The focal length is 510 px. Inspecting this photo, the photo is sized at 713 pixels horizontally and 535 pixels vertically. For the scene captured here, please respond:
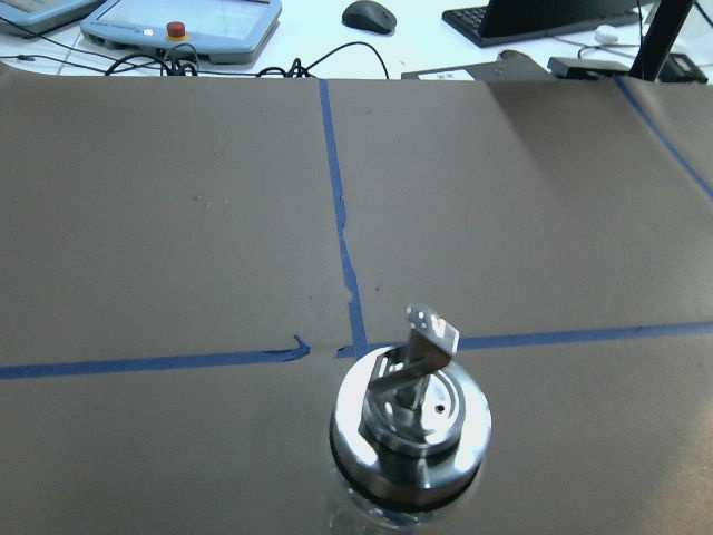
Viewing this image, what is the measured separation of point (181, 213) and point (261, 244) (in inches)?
3.21

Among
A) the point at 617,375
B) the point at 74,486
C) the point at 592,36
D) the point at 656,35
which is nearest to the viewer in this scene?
the point at 74,486

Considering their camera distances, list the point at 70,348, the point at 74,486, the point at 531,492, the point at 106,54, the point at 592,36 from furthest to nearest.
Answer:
the point at 592,36
the point at 106,54
the point at 70,348
the point at 531,492
the point at 74,486

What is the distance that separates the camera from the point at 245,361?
362mm

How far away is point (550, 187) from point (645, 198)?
0.327ft

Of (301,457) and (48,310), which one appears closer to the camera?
(301,457)

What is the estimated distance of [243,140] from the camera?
540 millimetres

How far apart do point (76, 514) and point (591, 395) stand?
13.28 inches

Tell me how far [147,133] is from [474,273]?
1.186 feet

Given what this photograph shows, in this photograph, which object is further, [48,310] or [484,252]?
[484,252]

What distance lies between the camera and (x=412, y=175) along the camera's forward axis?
0.525 metres

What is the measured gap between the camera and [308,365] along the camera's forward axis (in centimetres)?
36.5

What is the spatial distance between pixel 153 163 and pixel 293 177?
0.138m

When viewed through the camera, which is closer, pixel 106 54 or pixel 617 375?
pixel 617 375

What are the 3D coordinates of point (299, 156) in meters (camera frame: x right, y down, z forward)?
(-0.060, -0.113, 0.531)

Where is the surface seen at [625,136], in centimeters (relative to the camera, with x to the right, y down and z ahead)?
(31.9, -15.4, 61.3)

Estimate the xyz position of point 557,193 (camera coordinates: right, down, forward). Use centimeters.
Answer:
(20.4, -7.4, 52.5)

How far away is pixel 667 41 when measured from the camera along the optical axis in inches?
28.57

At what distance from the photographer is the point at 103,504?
29.1 centimetres

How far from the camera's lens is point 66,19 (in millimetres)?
892

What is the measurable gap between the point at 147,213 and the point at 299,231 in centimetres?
13.4

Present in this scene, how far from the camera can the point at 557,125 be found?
0.615 meters

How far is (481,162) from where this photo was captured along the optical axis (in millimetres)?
550
